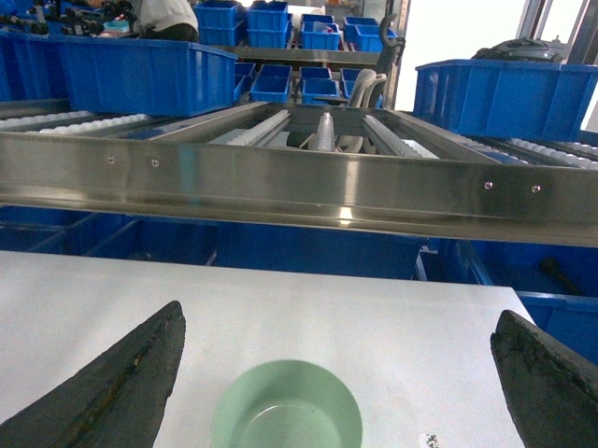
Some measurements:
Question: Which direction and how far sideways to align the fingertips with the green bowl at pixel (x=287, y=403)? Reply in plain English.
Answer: The TCP must translate sideways to align with the green bowl at pixel (x=287, y=403), by 2.9 centimeters to the left.

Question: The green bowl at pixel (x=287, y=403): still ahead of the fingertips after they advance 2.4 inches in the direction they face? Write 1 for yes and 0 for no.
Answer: 1

